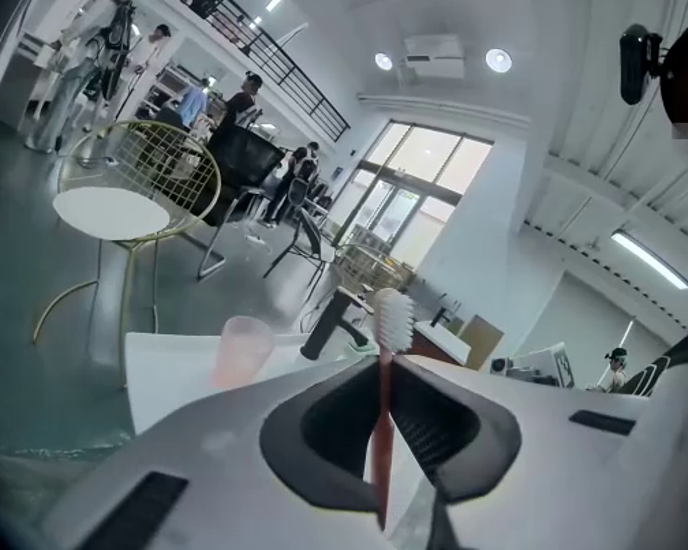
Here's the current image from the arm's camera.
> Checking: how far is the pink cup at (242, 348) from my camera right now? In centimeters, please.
Along the camera's viewing axis, the pink cup at (242, 348) is 26.7 cm out.
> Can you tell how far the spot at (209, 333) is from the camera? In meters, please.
The spot at (209, 333) sits 0.913 m from the camera.
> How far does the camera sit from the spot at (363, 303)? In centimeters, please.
The distance from the camera to the spot at (363, 303) is 49.5 cm.
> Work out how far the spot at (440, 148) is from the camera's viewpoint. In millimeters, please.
From the lens, the spot at (440, 148) is about 4080 mm away.
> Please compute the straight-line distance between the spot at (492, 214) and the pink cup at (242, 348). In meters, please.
Between the spot at (492, 214) and the pink cup at (242, 348), the distance is 4.145 m.
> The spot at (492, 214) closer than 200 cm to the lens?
No.
